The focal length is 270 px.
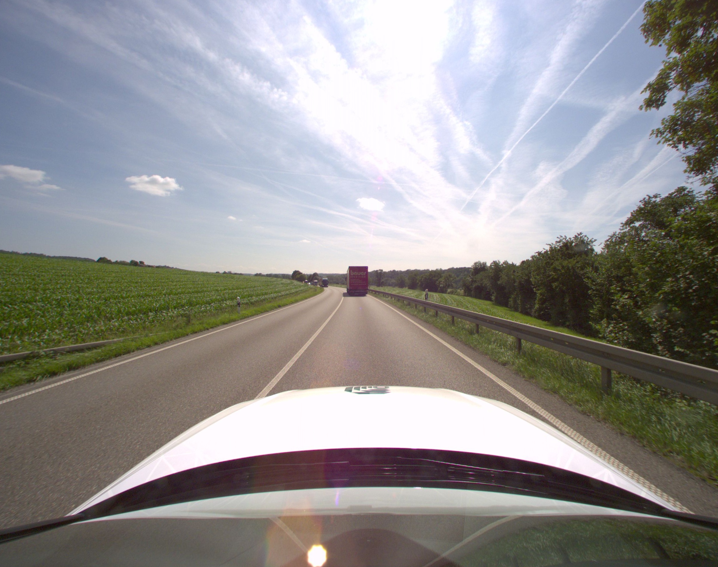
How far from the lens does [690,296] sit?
4533 mm

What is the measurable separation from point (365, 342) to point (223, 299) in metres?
24.4

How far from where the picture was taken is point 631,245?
5.70 metres

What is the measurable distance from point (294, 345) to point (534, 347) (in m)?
5.33

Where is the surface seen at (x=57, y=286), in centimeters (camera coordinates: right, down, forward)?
(-2749, 24, 2537)

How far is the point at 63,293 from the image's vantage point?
21.5 m

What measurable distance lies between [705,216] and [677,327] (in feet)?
6.18

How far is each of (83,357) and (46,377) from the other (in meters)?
0.76

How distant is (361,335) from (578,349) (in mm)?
5243

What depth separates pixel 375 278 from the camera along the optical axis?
116 ft

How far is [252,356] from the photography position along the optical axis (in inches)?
235

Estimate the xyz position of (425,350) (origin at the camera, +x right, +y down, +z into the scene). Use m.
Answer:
(1.58, 1.56, 6.39)

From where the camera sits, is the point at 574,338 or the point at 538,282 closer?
the point at 574,338

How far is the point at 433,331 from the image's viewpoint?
28.6 feet

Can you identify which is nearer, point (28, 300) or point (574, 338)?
point (574, 338)

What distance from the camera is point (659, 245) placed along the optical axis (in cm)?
517

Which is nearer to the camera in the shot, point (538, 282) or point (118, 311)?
point (118, 311)

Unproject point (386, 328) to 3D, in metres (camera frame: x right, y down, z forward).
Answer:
(0.98, 1.54, 9.47)

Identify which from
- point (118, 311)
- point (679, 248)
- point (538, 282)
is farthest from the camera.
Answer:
point (538, 282)

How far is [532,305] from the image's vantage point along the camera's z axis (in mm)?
39266

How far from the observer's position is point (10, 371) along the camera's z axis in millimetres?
4622

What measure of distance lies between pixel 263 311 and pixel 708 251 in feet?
52.3

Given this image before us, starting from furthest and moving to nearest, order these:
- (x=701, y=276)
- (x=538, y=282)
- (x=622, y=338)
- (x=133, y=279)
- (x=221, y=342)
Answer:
(x=133, y=279) > (x=538, y=282) > (x=221, y=342) > (x=622, y=338) > (x=701, y=276)
